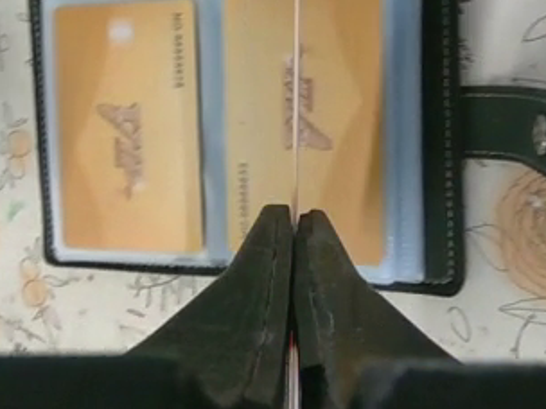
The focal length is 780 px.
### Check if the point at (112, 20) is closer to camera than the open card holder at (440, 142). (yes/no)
No

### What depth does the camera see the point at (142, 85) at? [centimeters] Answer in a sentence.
From the viewpoint of this photo, the point at (142, 85) is 26.3 cm away.

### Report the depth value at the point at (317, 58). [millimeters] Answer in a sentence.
The point at (317, 58) has a depth from the camera of 232 mm.

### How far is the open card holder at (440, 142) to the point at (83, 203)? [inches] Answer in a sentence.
The open card holder at (440, 142) and the point at (83, 203) sit about 5.1 in from each other.

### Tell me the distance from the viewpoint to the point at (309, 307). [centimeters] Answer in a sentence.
The point at (309, 307) sits 9.7 cm from the camera.

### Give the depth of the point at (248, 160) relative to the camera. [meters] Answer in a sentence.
The point at (248, 160) is at a depth of 0.249 m.

